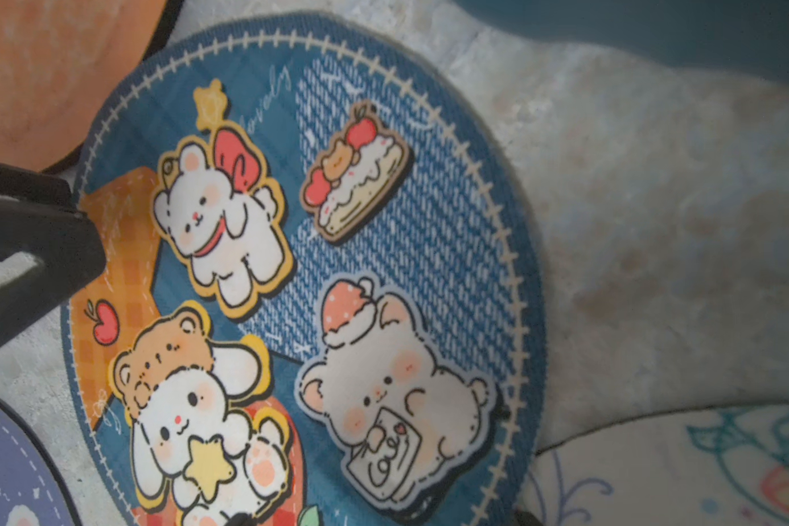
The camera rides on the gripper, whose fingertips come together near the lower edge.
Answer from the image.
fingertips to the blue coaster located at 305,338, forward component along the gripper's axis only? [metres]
approx. 0.038 metres
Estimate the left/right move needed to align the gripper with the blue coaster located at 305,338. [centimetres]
left 2.4 centimetres
